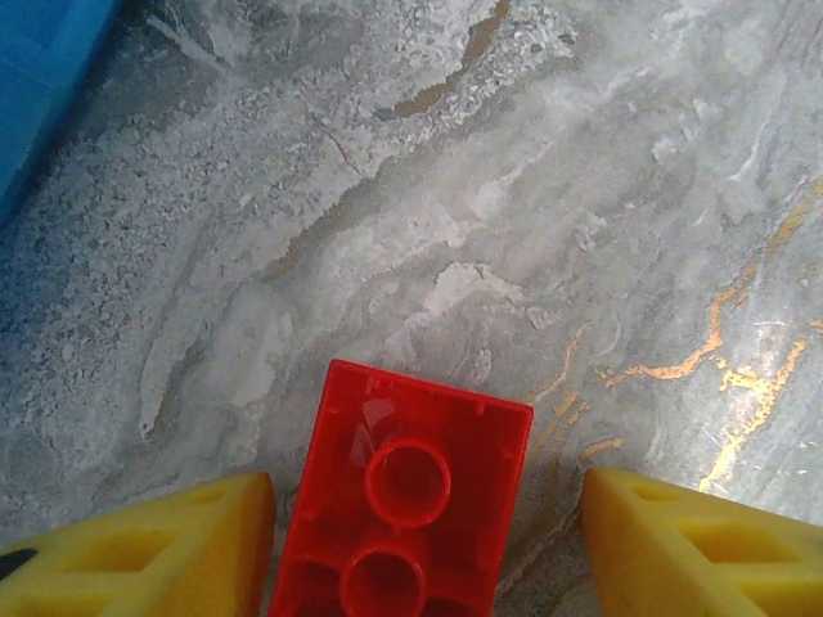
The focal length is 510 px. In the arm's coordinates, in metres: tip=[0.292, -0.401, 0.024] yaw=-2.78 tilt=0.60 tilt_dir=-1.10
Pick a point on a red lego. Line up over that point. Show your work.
Red lego: pixel (401, 517)
Where the gripper would land: (424, 499)
Gap right in the image ~ -0.003 m
Gap up in the image ~ 0.001 m
Image right, in the arm's axes = (cos(yaw), sin(yaw)) = (cos(-2.78), sin(-2.78)) = (-0.935, -0.354)
Image up, in the arm's axes = (-sin(yaw), cos(yaw)) = (0.354, -0.935)
Move = gap right * image right + gap up * image up = -0.003 * (-0.935, -0.354) + 0.001 * (0.354, -0.935) = (0.003, 0.000) m
Goal = tip + move = (0.292, -0.401) + (0.003, 0.000) = (0.295, -0.401) m
Distance to move = sqrt(0.003**2 + 0.000**2) = 0.003 m
Lined up before moving (within 0.02 m)? 0.003 < 0.02, so yes
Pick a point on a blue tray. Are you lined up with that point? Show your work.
Blue tray: pixel (49, 37)
Where the gripper would land: (424, 499)
Gap right in the image ~ -0.059 m
Gap up in the image ~ 0.076 m
Image right, in the arm's axes = (cos(yaw), sin(yaw)) = (cos(-2.78), sin(-2.78)) = (-0.935, -0.354)
Image up, in the arm's axes = (-sin(yaw), cos(yaw)) = (0.354, -0.935)
Move = gap right * image right + gap up * image up = -0.059 * (-0.935, -0.354) + 0.076 * (0.354, -0.935) = (0.082, -0.050) m
Goal = tip + move = (0.292, -0.401) + (0.082, -0.050) = (0.374, -0.451) m
Distance to move = sqrt(0.082**2 + (-0.050)**2) = 0.096 m
Lined up (within 0.02 m)? 0.096 >= 0.02, so no
